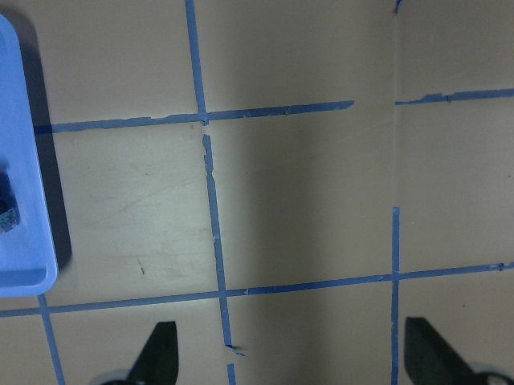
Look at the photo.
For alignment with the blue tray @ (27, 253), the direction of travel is left.
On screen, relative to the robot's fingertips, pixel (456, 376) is lower.
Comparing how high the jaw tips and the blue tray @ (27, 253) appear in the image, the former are lower.
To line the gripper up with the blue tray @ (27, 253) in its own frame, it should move 31 centimetres to the left and 5 centimetres down.
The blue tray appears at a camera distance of 48 centimetres.
